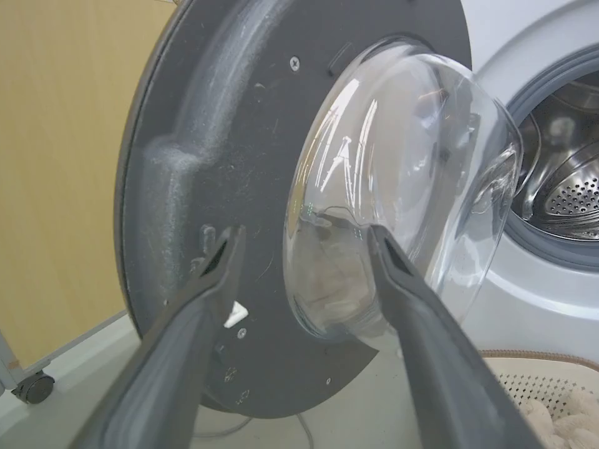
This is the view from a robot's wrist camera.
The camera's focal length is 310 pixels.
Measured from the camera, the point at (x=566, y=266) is 48 centimetres away.
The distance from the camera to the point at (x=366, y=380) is 67 centimetres.
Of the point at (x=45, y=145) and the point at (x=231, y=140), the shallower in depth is the point at (x=231, y=140).
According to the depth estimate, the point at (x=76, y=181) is 56 centimetres from the camera.
